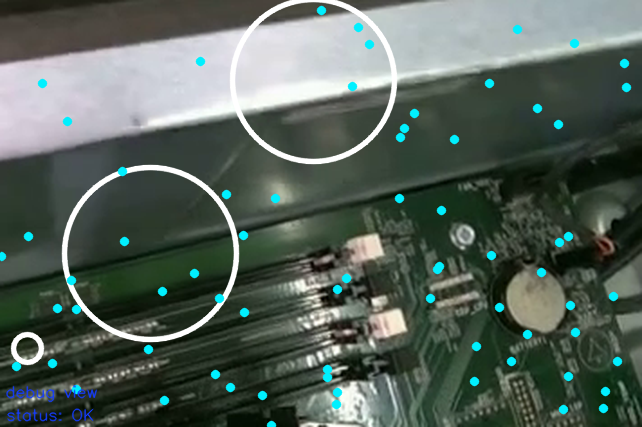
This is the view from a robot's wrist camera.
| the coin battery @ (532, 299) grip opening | 21 mm |
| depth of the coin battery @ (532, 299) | 212 mm |
